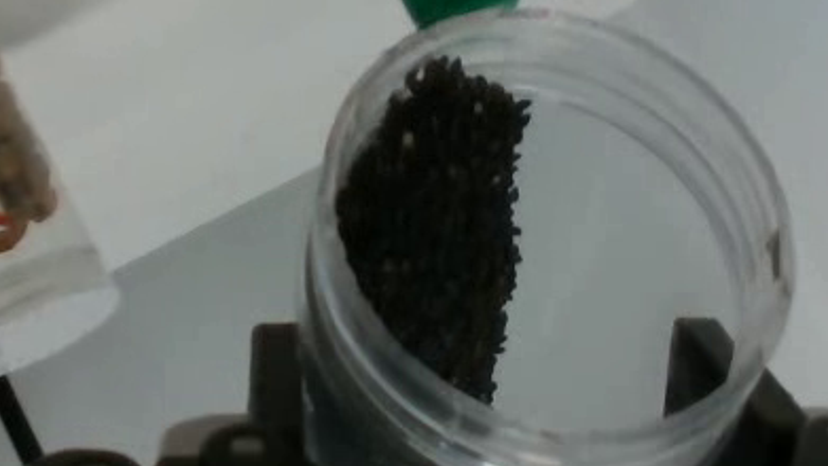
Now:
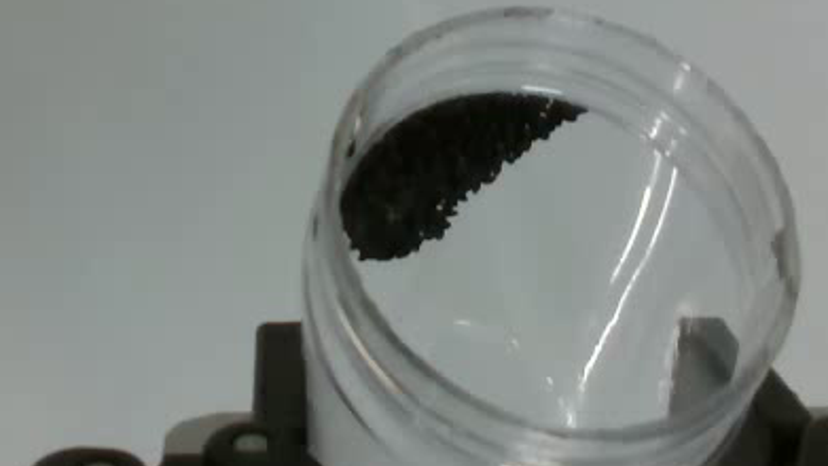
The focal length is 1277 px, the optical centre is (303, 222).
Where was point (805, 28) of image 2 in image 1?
out of view
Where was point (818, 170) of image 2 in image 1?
out of view
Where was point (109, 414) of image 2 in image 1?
out of view
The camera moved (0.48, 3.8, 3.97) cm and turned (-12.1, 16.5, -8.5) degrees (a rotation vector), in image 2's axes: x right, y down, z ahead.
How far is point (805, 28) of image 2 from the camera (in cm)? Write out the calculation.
In image 1: out of view, so can't triangulate
Depth by eye ~ 89.2 cm
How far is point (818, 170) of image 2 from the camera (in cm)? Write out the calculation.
In image 1: out of view, so can't triangulate
Depth by eye ~ 93.1 cm
